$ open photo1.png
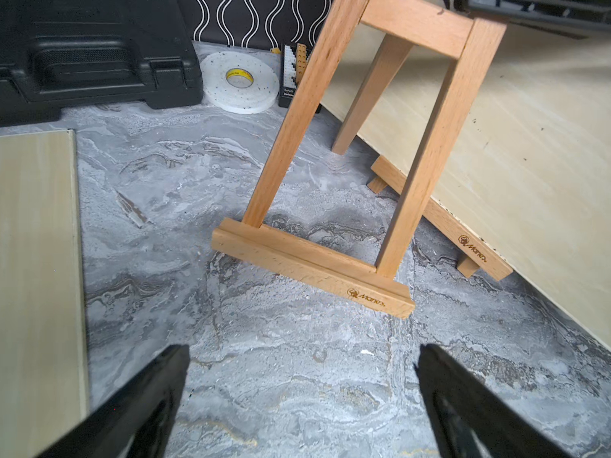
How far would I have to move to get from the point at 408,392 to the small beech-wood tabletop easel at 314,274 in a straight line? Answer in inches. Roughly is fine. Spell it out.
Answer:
Six inches
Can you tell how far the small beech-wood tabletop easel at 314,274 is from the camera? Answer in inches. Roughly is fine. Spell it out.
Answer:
Nine inches
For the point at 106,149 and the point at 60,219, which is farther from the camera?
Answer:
The point at 106,149
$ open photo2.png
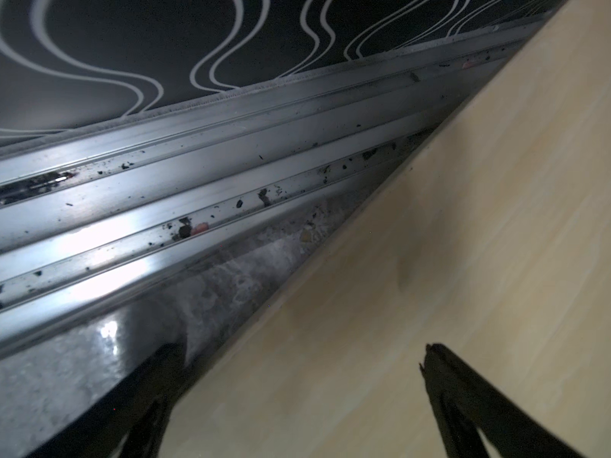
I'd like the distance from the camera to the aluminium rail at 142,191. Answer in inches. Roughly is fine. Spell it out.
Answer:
Five inches
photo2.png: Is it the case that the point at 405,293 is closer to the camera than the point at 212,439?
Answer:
No
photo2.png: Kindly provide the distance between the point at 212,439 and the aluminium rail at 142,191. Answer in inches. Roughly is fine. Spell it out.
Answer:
Four inches
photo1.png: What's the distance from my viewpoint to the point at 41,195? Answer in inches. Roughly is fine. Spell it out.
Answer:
Ten inches
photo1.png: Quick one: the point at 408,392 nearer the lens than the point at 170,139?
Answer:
Yes
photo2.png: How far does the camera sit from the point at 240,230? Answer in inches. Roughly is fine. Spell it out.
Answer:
Five inches
